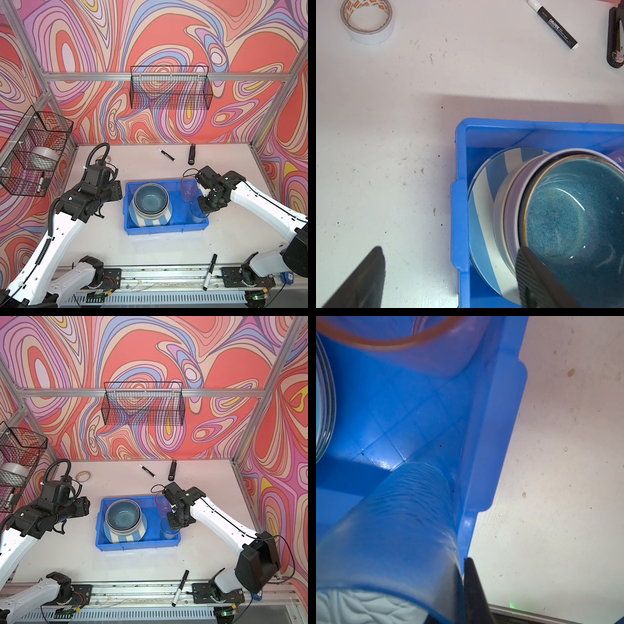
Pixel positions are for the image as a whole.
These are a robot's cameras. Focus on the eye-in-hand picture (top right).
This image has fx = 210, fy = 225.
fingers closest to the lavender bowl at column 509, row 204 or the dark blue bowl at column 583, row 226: the lavender bowl
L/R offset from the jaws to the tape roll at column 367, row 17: 15.6 centimeters to the left
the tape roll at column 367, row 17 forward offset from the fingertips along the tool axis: 40.0 centimeters
